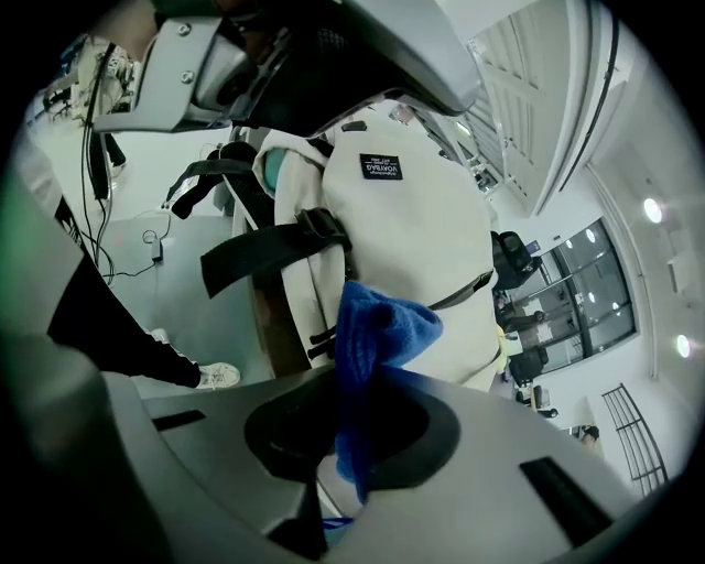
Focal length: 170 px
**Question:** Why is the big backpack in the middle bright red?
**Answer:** The backpack isn't red; it's a cream or off-white colour.

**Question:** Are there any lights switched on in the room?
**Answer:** Yes, there are bright lights glowing on the ceiling.

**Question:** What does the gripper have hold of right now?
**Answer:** A blue cloth

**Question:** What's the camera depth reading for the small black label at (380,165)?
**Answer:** 13.8 centimetres

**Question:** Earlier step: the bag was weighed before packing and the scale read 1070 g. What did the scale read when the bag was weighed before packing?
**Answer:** 1070 g

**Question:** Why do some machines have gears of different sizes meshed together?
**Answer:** Meshing gears of different sizes changes the speed and turning force passed from one shaft to another.

